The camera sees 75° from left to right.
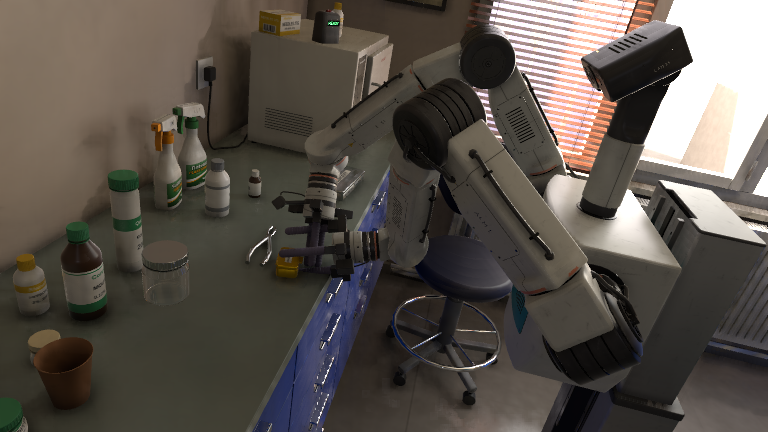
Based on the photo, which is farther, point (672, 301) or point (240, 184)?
point (240, 184)

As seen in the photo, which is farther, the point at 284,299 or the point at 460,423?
the point at 460,423

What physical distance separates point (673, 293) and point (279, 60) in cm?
123.2

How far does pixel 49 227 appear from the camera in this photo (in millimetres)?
1012

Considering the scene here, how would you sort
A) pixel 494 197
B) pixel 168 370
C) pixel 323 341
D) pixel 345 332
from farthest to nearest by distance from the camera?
pixel 345 332 → pixel 323 341 → pixel 168 370 → pixel 494 197

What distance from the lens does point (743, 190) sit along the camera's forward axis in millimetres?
2213

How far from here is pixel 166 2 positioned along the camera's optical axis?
1.217m

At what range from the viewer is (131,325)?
2.792 feet

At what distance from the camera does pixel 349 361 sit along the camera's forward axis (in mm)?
2078

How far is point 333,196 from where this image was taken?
1077 millimetres

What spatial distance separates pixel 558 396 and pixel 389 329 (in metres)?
1.105

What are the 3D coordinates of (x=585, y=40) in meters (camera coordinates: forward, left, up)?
(2.003, -0.810, 0.706)

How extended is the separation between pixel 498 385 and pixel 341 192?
1.210 meters

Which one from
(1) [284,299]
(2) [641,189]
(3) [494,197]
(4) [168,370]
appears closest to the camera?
(3) [494,197]

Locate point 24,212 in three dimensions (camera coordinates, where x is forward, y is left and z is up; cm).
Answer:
(94.2, 68.0, 0.7)

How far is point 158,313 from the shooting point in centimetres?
88.7

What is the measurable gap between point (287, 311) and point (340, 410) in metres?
1.051

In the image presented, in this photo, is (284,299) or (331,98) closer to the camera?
(284,299)

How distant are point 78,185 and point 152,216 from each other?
0.165 metres

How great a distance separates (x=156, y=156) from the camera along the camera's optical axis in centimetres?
132.5

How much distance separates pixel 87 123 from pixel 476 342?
66.11 inches

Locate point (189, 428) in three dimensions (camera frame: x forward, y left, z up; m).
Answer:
(0.696, 0.272, -0.297)

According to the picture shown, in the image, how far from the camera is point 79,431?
665 millimetres
